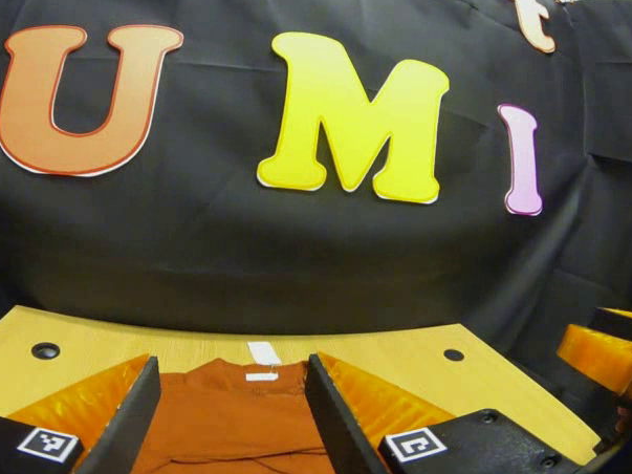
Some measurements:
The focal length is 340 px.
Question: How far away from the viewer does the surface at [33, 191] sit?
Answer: approx. 396 mm

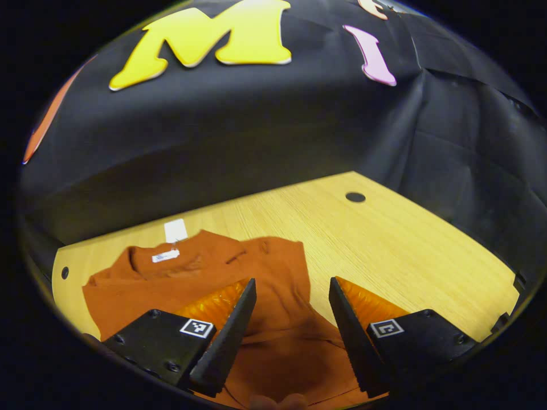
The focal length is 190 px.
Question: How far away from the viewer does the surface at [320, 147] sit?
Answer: approx. 429 mm

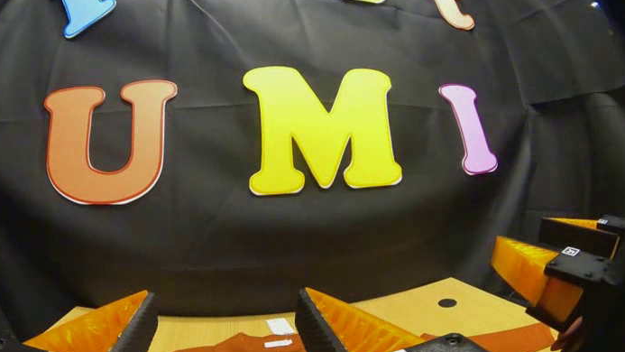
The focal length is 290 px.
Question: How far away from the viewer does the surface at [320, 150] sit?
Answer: approx. 600 mm

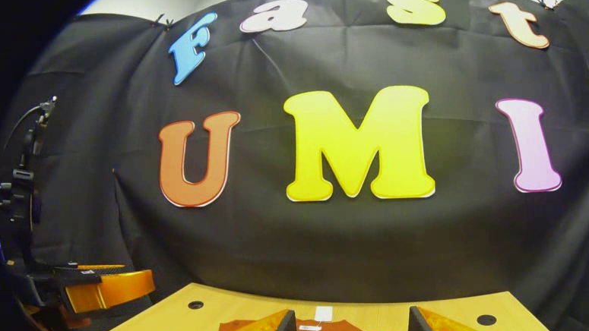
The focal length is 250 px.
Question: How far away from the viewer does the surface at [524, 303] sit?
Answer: approx. 389 mm

